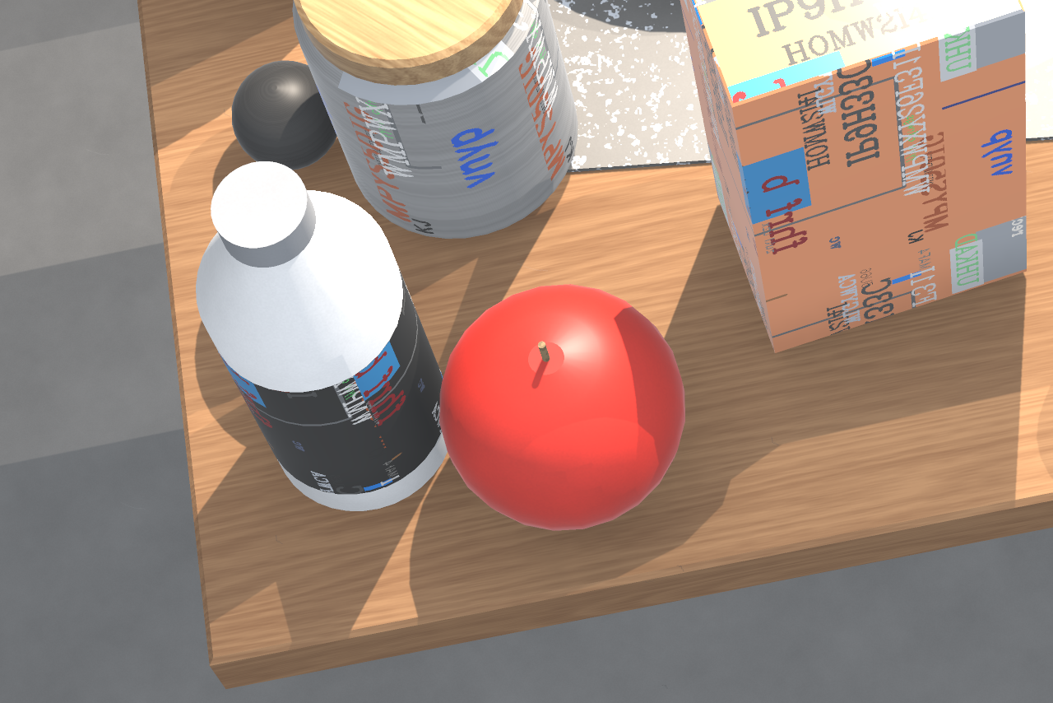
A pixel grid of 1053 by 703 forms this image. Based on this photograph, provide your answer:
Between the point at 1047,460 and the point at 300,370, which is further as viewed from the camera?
the point at 1047,460

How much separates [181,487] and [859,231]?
93.3 cm

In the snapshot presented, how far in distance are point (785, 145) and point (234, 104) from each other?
0.820 ft

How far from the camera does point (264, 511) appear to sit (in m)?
1.076

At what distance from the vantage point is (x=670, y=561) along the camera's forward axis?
104.6 cm

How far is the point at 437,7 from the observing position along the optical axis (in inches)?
39.72

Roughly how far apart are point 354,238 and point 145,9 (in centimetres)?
24.6

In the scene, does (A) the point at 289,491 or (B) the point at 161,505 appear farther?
(B) the point at 161,505

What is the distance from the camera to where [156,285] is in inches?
76.47

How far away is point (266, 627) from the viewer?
3.468 ft

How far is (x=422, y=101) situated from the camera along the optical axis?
1017mm

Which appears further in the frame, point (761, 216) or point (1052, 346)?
point (1052, 346)

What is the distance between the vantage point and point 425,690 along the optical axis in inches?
70.77

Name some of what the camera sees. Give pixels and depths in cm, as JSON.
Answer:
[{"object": "box", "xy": [864, 151], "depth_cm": 96.4}]

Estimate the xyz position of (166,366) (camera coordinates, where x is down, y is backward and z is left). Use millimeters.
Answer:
(9, -1916, 224)

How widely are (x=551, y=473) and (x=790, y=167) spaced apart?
0.128 m

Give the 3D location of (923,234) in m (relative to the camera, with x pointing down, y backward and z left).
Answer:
(-0.039, -1.024, -0.132)

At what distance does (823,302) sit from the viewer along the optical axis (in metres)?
1.047
